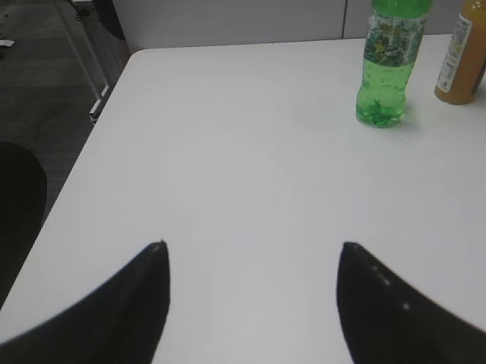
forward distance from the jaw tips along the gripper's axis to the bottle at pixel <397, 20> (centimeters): 29.3
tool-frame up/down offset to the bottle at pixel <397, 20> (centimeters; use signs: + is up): 8.2
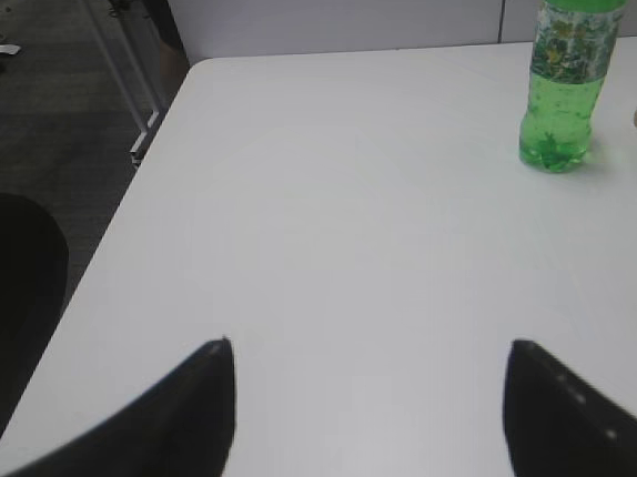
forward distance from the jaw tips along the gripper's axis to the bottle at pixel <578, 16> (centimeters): 29.4
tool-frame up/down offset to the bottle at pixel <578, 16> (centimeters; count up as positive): 8.2
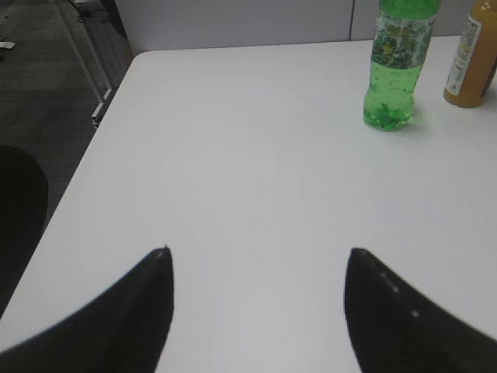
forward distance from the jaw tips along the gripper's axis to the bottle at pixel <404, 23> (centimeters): 29.4
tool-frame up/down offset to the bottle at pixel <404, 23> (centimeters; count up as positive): 8.0
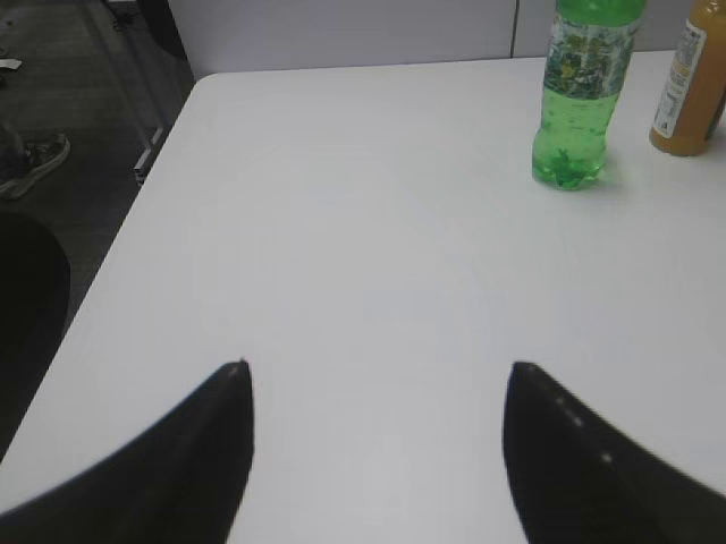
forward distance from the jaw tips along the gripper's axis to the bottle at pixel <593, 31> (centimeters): 29.3
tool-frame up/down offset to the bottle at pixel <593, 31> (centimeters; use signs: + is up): 8.2
